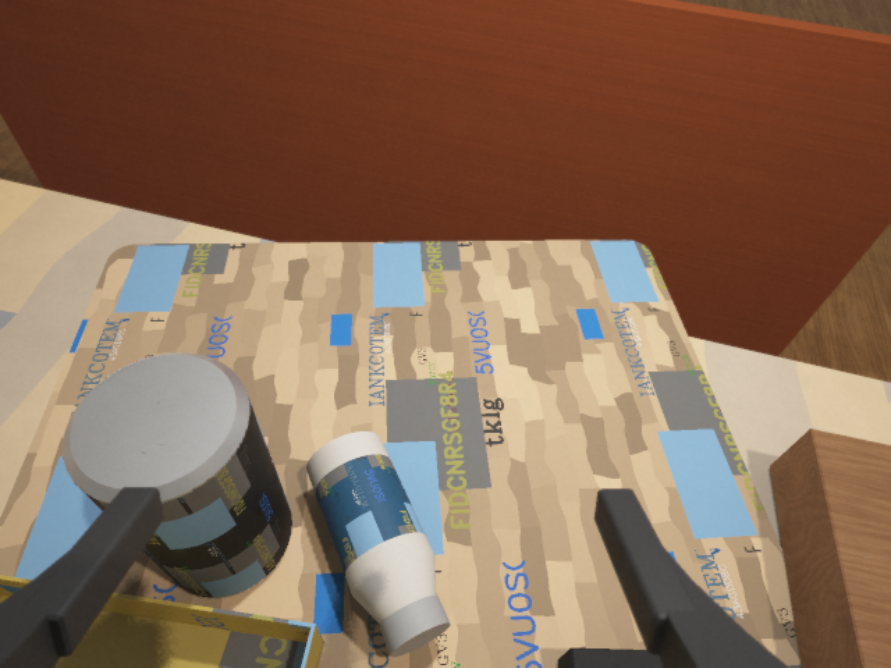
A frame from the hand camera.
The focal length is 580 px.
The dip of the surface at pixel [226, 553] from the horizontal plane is 90 degrees.
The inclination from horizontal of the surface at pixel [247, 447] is 89 degrees.
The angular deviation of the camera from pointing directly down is 39 degrees.
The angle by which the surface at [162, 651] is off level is 0 degrees.
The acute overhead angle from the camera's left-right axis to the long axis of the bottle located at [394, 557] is 64 degrees.
